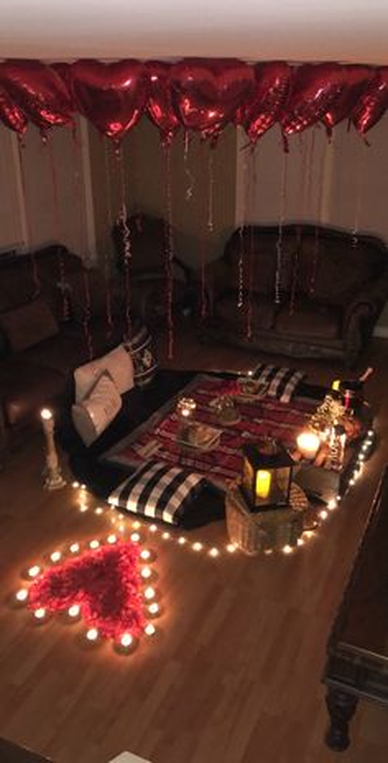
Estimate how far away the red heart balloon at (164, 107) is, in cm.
221.9
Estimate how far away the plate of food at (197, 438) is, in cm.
407.0
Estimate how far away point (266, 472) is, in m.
3.229
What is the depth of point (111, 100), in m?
2.039
